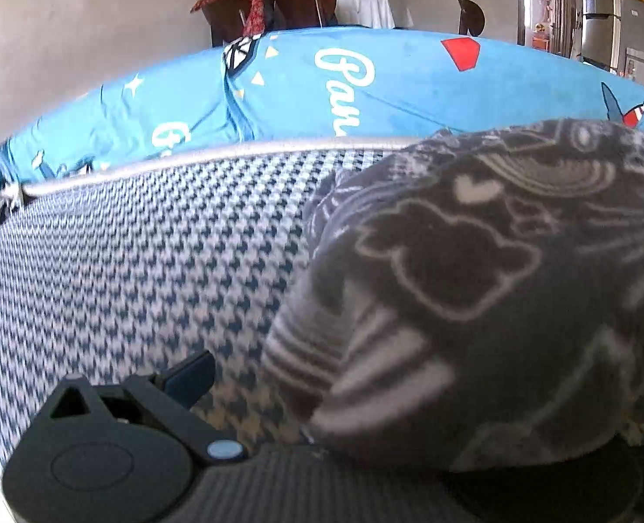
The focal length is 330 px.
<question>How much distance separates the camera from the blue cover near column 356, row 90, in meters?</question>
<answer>Somewhere near 0.409 m.</answer>
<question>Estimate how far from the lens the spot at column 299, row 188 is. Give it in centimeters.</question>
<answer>Depth: 35.6 cm.</answer>
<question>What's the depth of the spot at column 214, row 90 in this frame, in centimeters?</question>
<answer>It's 42.6 cm away.</answer>
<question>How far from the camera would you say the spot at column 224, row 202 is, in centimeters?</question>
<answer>It's about 35.8 cm away.</answer>
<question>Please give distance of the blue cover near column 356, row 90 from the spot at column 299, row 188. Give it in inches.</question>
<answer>About 7.2 in, straight-line.</answer>
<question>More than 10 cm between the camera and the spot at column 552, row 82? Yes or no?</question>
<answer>yes</answer>
